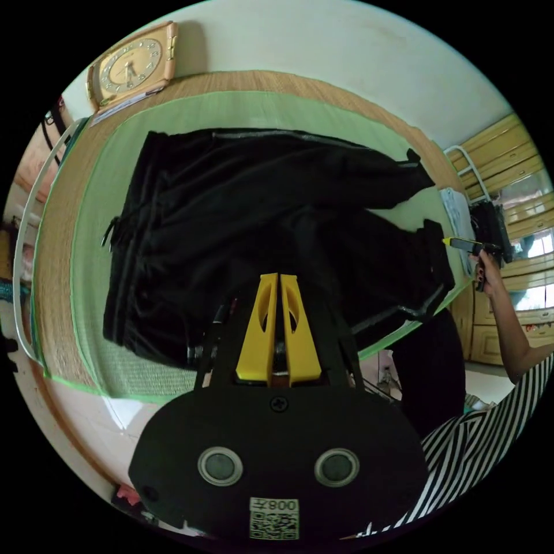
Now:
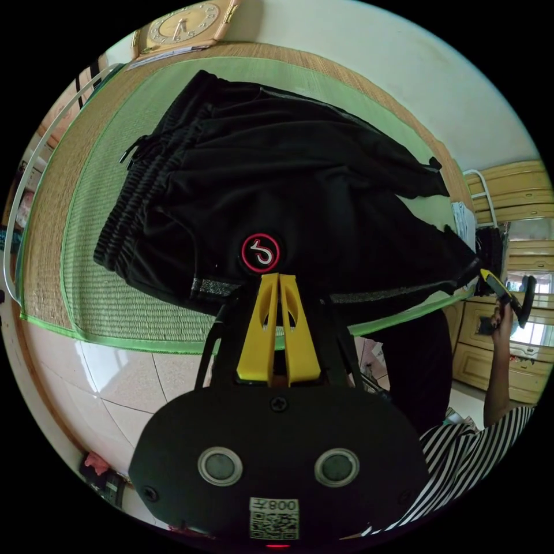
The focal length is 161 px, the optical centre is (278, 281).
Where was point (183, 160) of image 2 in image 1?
[153, 242]
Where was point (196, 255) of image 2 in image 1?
[186, 328]
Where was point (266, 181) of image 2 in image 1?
[233, 245]
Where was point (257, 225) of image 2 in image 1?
[232, 291]
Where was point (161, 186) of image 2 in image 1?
[142, 271]
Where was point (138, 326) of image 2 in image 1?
[152, 385]
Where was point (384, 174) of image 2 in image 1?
[355, 195]
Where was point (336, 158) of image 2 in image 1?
[300, 197]
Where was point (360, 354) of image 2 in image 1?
[374, 358]
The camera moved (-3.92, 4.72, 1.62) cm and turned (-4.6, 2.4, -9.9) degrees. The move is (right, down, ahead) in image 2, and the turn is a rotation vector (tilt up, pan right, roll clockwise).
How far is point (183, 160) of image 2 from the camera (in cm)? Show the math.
In image 1: (153, 242)
Lens distortion: too large to triangulate
Depth ~ 12.7 cm
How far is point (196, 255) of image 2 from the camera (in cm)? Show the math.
In image 1: (186, 328)
Lens distortion: too large to triangulate
Depth ~ 14.8 cm
